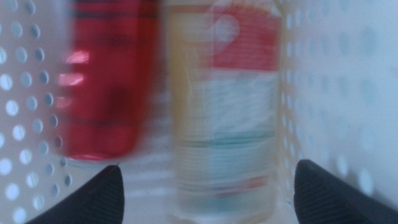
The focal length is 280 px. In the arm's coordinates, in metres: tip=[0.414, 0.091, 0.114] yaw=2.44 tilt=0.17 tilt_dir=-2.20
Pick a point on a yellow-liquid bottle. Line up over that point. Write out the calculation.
Yellow-liquid bottle: pixel (227, 106)
Going straight down, the gripper lands at: (206, 136)
Error right in the image ≈ 0.014 m
Error up in the image ≈ 0.020 m
Image right, in the arm's axes = (cos(yaw), sin(yaw)) = (cos(2.44), sin(2.44)) = (-0.764, 0.645)
Image up, in the arm's axes = (-sin(yaw), cos(yaw)) = (-0.645, -0.764)
Move = error right * image right + error up * image up = 0.014 * (-0.764, 0.645) + 0.020 * (-0.645, -0.764) = (-0.024, -0.006) m
Target = tip + move = (0.414, 0.091) + (-0.024, -0.006) = (0.390, 0.085) m
Distance to move = sqrt((-0.024)^2 + (-0.006)^2) = 0.025 m
Lined up already (within 0.02 m)? 0.025 >= 0.02, so no
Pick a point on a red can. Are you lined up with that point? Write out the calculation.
Red can: pixel (102, 80)
Going straight down, the gripper lands at: (206, 136)
Error right in the image ≈ -0.066 m
Error up in the image ≈ 0.040 m
Image right, in the arm's axes = (cos(yaw), sin(yaw)) = (cos(2.44), sin(2.44)) = (-0.764, 0.645)
Image up, in the arm's axes = (-sin(yaw), cos(yaw)) = (-0.645, -0.764)
Move = error right * image right + error up * image up = -0.066 * (-0.764, 0.645) + 0.040 * (-0.645, -0.764) = (0.025, -0.073) m
Target = tip + move = (0.414, 0.091) + (0.025, -0.073) = (0.439, 0.018) m
Distance to move = sqrt(0.025^2 + (-0.073)^2) = 0.077 m
Lined up (within 0.02 m)? 0.077 >= 0.02, so no
